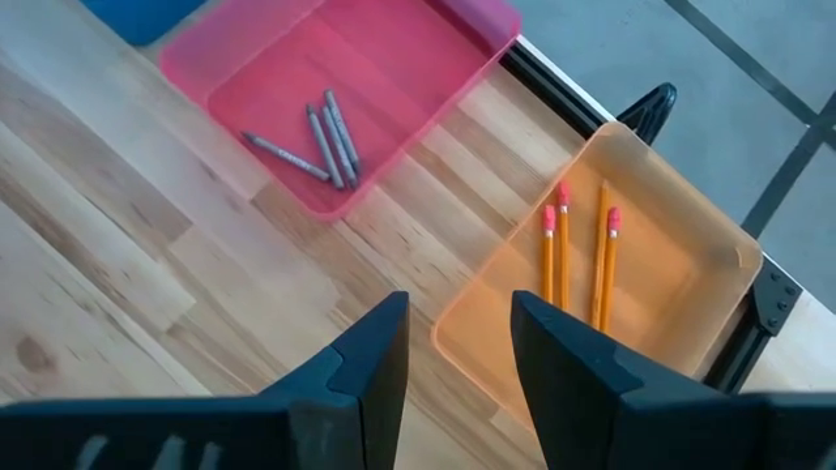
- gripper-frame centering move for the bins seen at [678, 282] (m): right by 0.24 and down by 0.14
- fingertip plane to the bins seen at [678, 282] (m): 0.28
